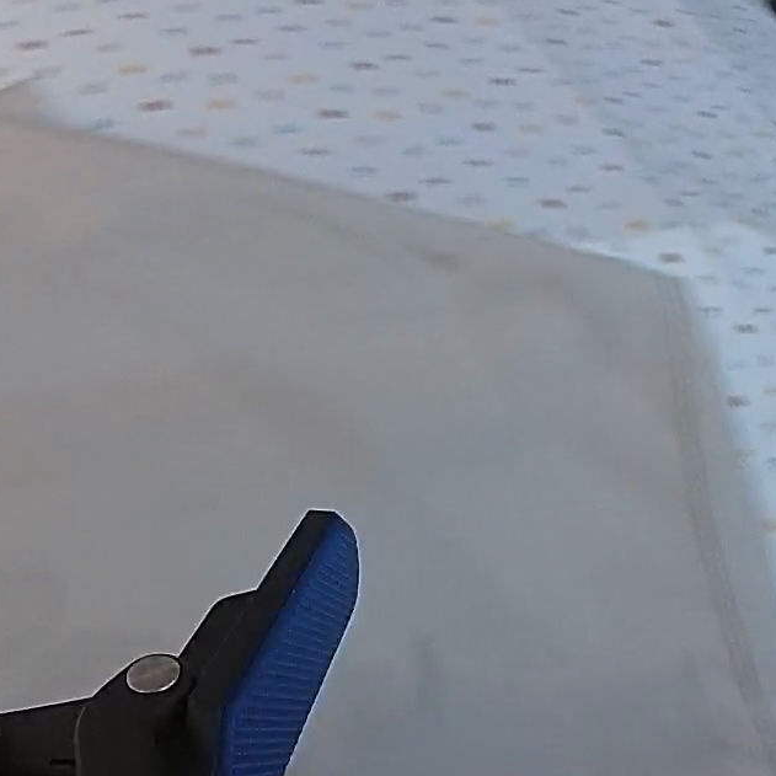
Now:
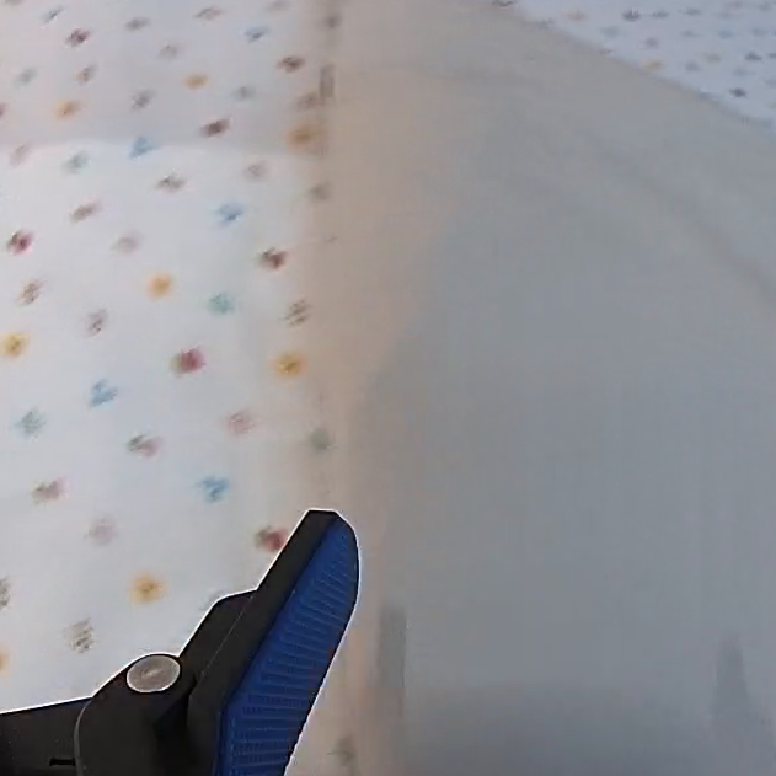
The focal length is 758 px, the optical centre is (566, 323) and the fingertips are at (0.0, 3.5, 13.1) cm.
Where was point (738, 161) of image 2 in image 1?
[229, 217]
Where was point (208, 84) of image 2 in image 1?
out of view
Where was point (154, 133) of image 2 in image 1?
out of view
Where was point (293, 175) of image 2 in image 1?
out of view
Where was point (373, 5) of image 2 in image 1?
out of view
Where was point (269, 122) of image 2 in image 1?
out of view
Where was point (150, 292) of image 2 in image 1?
out of view
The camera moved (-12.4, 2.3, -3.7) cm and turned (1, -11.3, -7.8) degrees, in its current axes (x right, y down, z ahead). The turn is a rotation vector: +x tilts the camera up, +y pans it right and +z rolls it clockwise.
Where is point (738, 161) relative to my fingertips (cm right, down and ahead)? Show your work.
Match in image 1: (229, 217)
Lens distortion: too large to triangulate
Estimated depth: about 26.0 cm
Right of the camera: about 6.1 cm
Down from the camera: about -5.7 cm
From the fingertips = (right, down, depth) - fingertips = (6.1, -5.7, 26.0) - (0.0, 3.5, 13.1) = (6.1, -9.2, 12.9) cm
If I closed now, would that point be between the fingertips? no
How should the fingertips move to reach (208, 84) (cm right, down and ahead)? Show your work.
Match in image 1: out of view, so can't triangulate
Estimated depth: about 24.0 cm
Right of the camera: about -12.8 cm
Down from the camera: about -8.6 cm
From the fingertips = (right, down, depth) - fingertips = (-12.8, -8.6, 24.0) - (0.0, 3.5, 13.1) = (-12.8, -12.1, 10.9) cm
If I closed now, would that point be between the fingertips? no
